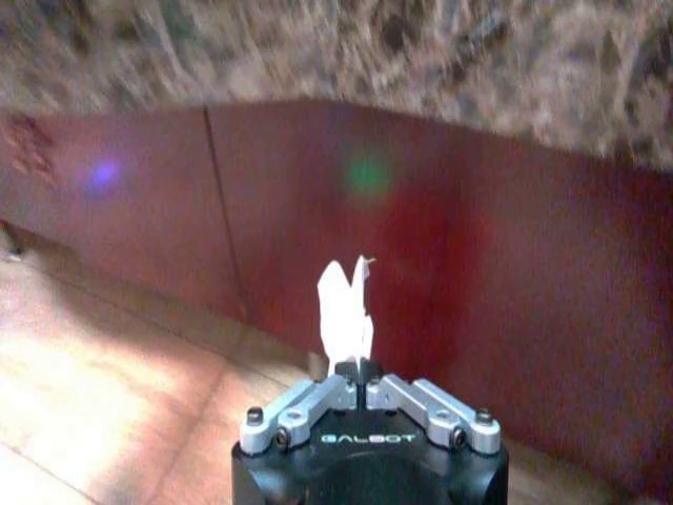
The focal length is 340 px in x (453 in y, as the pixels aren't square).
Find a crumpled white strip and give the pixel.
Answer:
(345,309)

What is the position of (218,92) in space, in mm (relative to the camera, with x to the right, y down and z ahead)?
(-106, -111, 299)

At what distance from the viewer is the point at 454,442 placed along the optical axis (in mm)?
123

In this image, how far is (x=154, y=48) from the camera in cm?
27.2

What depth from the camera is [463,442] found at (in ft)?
0.41

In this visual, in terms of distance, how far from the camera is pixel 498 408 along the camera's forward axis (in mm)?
536

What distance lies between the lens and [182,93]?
0.977ft

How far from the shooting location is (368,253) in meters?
0.47

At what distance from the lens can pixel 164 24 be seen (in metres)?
0.26

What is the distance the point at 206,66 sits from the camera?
0.28 metres
